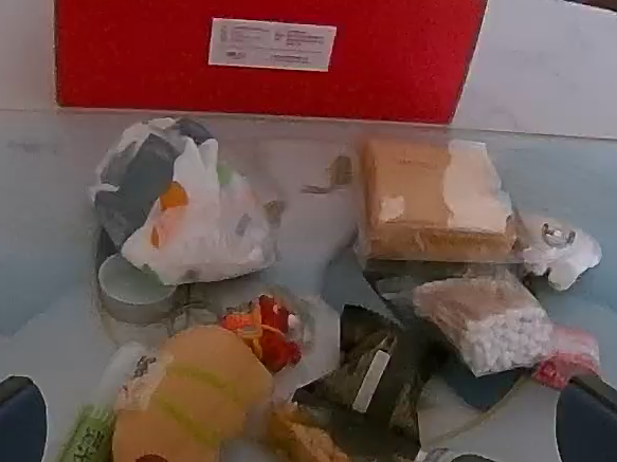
Pulled directly away from the camera, would the tan packet at pixel (434, 199) lead the way ahead of the orange plush toy?
a: yes
b: no
Answer: a
If a robot mixed up left and right and fetched what it thought was the right one of the orange plush toy and the dark foil pack in this image, which would it bring, the dark foil pack or the orange plush toy?
a: the orange plush toy
b: the dark foil pack
Answer: a
If this photo were rotated a quarter turn counterclockwise, would the tan packet at pixel (434, 199) end up above or below the orange plush toy?
a: below
b: above
Answer: b
Moving at the same steady speed straight from the camera, which could the gripper reach last, the tan packet at pixel (434, 199) or the orange plush toy?
a: the tan packet
b: the orange plush toy
Answer: a
If the camera panned right, would the white plastic bag at pixel (185, 215)'s distance from the centre of the view grow?
a: no
b: yes
Answer: b
In the sentence 'the orange plush toy is ___ than the open red box at pixel (265, 35)', which word makes the sentence true, bigger or smaller?
a: smaller
b: bigger
Answer: a
